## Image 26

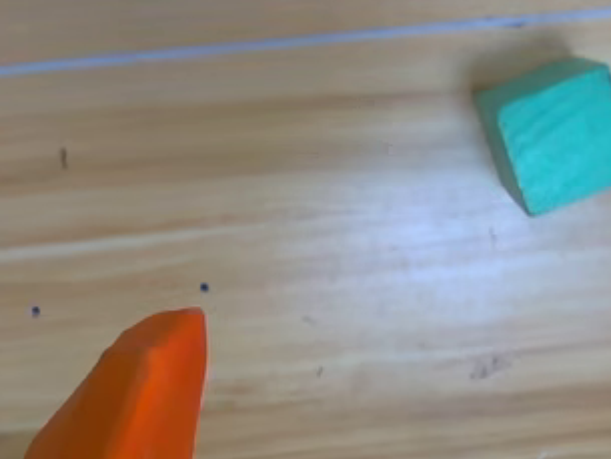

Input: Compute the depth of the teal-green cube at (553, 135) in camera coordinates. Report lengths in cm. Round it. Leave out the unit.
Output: 26
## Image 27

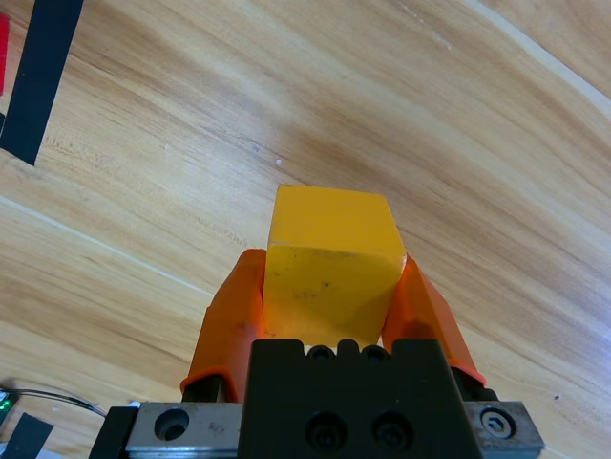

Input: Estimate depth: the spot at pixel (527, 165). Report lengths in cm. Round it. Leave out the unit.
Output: 22
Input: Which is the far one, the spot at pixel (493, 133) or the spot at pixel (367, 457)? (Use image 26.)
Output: spot at pixel (367, 457)
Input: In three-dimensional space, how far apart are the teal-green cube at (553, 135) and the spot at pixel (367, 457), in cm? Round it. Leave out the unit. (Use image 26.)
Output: 16
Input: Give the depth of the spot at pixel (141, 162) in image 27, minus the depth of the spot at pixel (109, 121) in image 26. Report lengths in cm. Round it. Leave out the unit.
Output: -9
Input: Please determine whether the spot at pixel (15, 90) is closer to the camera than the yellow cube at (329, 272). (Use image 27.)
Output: nope
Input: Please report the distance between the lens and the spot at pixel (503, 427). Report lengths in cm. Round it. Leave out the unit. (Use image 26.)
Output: 33
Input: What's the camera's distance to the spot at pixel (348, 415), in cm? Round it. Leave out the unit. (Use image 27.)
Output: 7
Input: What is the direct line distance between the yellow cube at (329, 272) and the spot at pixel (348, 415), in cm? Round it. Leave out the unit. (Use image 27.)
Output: 6
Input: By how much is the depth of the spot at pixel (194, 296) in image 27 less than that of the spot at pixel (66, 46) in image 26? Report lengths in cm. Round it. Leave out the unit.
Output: 5
